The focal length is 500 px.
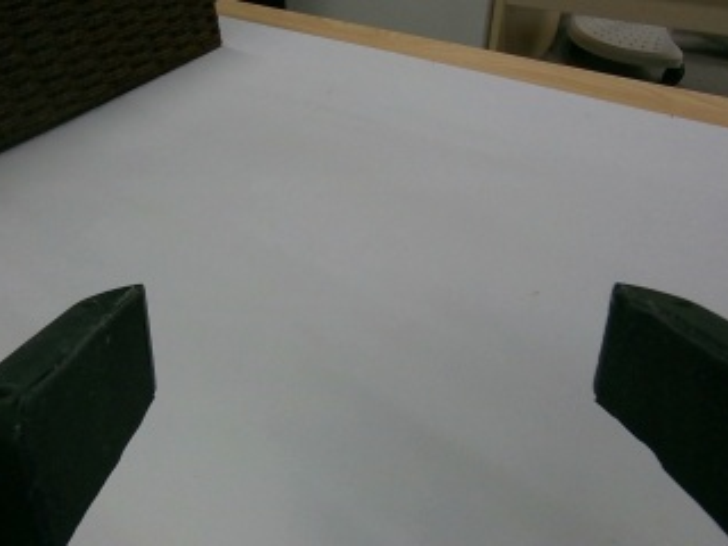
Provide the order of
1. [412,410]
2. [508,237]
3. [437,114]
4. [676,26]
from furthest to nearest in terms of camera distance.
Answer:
[676,26] > [437,114] > [508,237] > [412,410]

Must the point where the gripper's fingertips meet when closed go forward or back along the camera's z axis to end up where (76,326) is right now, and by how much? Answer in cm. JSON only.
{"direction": "back", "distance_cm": 4.0}

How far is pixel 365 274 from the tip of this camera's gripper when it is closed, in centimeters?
16.0

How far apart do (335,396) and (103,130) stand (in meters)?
0.32

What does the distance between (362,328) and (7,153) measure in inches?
13.39

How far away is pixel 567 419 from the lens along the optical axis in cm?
21.0

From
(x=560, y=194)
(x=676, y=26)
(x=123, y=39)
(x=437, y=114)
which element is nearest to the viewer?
(x=560, y=194)

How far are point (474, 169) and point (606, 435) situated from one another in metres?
0.19

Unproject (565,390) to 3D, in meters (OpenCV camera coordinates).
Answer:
(0.087, 0.051, 0.220)

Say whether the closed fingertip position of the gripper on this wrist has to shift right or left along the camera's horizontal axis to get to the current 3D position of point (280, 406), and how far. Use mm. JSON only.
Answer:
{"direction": "left", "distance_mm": 38}

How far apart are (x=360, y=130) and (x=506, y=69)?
19.1cm

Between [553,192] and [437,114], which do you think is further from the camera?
[437,114]

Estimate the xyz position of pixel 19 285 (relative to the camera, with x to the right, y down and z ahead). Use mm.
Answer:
(-201, 7, 273)

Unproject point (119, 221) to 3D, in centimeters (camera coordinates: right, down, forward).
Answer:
(-16.0, -3.3, 31.2)

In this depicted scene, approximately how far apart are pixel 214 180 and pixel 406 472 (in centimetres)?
23.6

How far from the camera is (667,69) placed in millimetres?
1617

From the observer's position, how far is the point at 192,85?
1.480ft

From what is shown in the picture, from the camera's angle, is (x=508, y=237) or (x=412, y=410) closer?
(x=412, y=410)

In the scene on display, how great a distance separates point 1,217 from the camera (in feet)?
1.05

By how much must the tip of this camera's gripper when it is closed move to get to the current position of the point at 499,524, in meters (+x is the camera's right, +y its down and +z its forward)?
(0.048, 0.085, 0.069)

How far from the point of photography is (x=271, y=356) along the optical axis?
23.6 cm

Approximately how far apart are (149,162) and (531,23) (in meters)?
1.58

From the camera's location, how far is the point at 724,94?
1.55m

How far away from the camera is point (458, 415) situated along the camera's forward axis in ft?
0.70

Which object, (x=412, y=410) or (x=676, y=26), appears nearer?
(x=412, y=410)

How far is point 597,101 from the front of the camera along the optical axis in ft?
1.30

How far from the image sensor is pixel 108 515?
0.18 m
